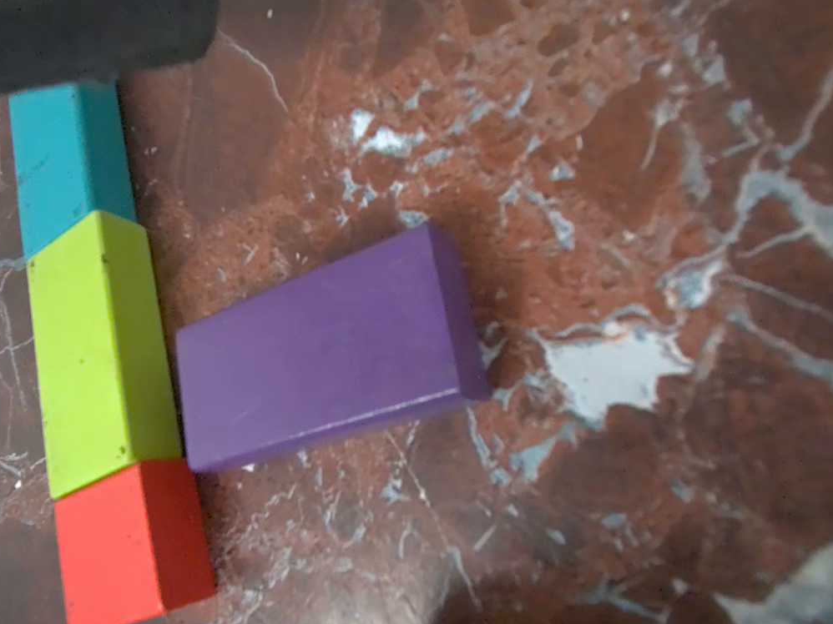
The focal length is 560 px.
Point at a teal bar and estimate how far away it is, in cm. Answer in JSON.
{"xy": [68, 163], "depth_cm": 14.5}
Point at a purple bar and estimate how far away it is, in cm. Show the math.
Pixel: (329, 349)
Opposite edges: (301, 276), (344, 436)
Apparent span = √((344 - 301)² + (436 - 276)²) = 166 px
Physical span ≈ 2.9 cm
Distance = focal length · physical span / apparent span = 560 · 2.9 / 166 = 9.8 cm
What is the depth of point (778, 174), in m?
0.086
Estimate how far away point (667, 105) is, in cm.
9.4
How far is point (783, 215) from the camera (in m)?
0.085
